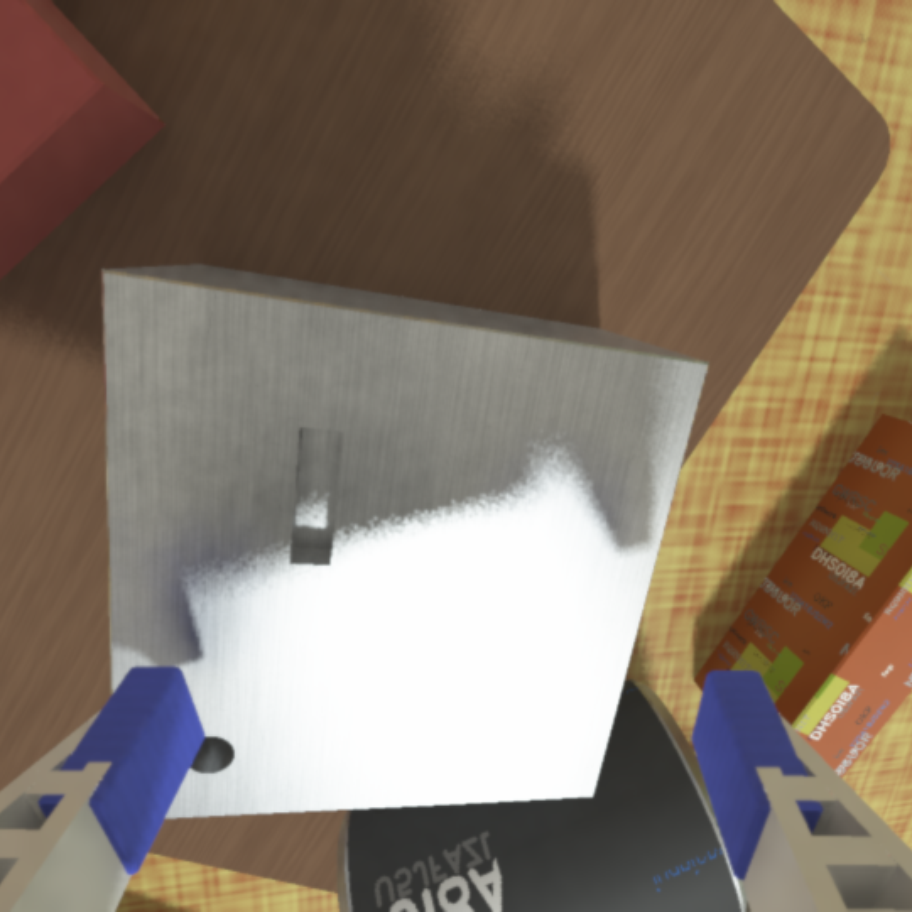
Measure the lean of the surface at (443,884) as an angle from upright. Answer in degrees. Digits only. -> 34
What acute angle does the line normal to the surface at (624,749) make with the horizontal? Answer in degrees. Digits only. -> 13
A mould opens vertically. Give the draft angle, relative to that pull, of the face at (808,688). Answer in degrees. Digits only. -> 1
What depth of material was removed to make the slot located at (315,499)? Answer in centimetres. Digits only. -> 0.7
